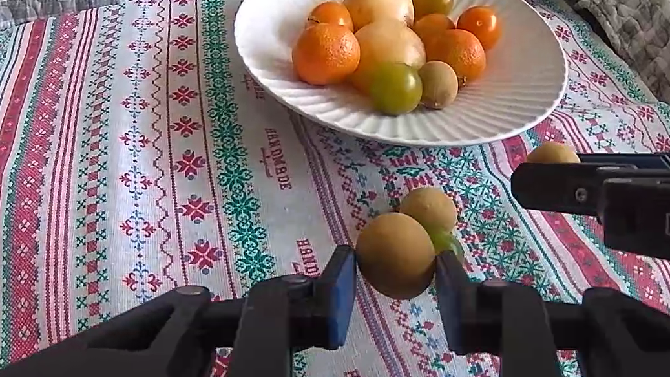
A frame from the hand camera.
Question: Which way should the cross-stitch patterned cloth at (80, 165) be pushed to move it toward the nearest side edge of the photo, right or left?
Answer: left

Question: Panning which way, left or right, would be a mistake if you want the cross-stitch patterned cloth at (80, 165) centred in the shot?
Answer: right

